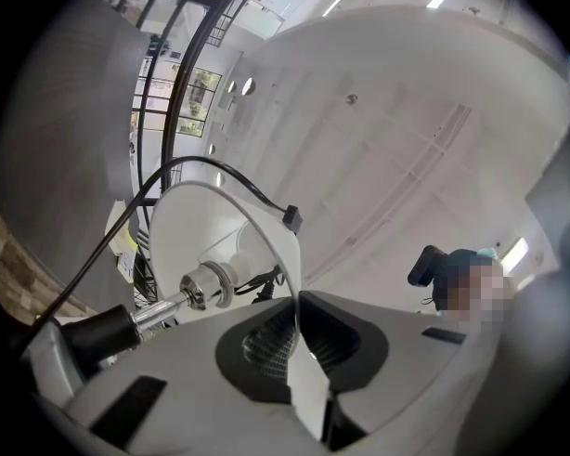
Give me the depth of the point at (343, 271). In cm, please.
Around 255cm
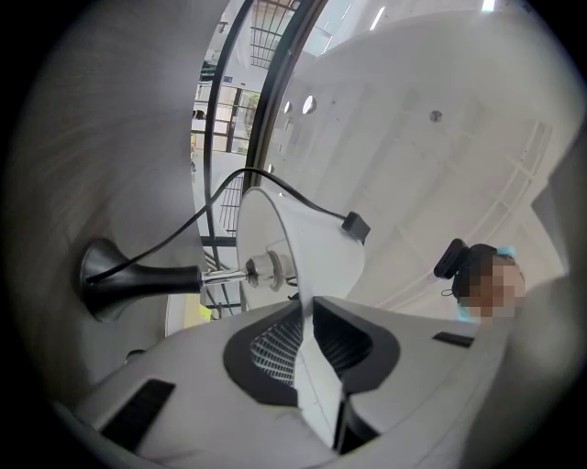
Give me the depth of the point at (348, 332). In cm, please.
Around 6cm
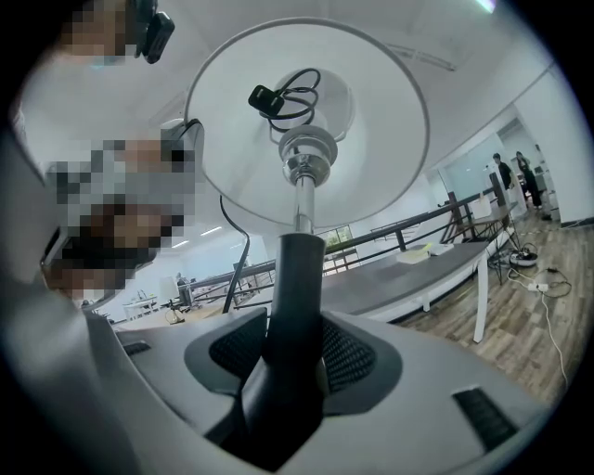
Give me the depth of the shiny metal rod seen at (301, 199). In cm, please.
Around 11cm
